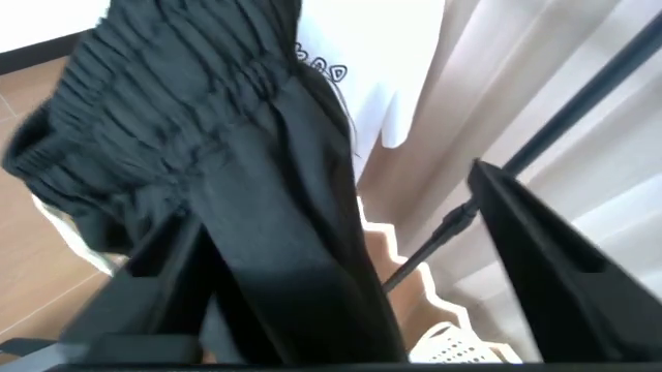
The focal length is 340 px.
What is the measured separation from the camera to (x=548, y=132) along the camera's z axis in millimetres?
335

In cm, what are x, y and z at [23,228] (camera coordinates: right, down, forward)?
(-99.1, 13.7, 106.7)

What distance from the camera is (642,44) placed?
255mm

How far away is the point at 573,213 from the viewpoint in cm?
69.5

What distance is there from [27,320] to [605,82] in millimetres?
1366

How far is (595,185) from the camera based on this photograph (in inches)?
24.77

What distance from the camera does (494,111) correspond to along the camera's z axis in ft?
2.268

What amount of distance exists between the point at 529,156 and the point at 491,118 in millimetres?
386

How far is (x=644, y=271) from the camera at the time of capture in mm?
669

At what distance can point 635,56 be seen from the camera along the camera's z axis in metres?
0.261

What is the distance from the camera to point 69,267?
1040mm

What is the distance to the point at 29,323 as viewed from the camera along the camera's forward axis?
0.937 m

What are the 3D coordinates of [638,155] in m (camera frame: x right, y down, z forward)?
(0.513, -0.052, 0.544)

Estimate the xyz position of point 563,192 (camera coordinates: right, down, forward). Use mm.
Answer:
(488, 13, 688)

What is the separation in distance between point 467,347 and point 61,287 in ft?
3.898

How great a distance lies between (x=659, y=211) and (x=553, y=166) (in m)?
0.176
